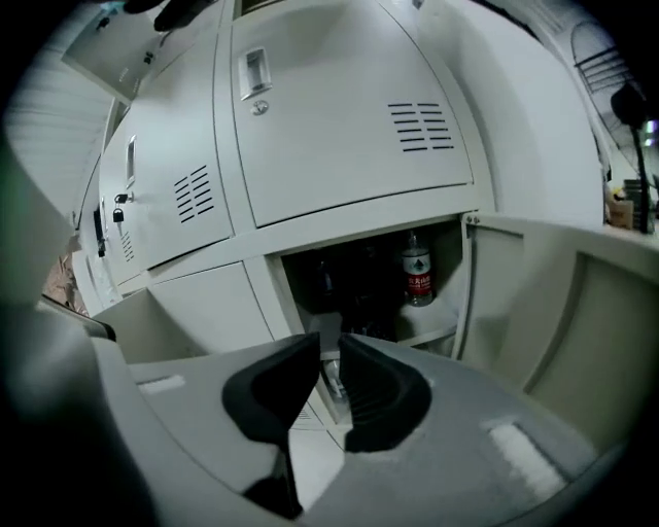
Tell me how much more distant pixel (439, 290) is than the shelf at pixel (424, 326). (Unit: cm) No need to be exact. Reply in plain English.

Depth-wise, pixel (439, 290) exceeds the shelf at pixel (424, 326) by 5 centimetres.

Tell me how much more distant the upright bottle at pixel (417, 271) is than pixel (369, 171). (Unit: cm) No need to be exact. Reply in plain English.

Depth-wise, the upright bottle at pixel (417, 271) exceeds pixel (369, 171) by 16 centimetres.

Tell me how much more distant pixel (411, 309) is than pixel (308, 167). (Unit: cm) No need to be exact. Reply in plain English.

Depth-wise, pixel (411, 309) exceeds pixel (308, 167) by 18 centimetres.

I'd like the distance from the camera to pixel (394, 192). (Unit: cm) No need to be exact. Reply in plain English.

The distance between the camera and pixel (394, 192) comes out to 14 centimetres.

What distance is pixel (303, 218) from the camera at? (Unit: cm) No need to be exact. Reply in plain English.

From where the picture was taken, pixel (303, 218) is about 15 centimetres away.

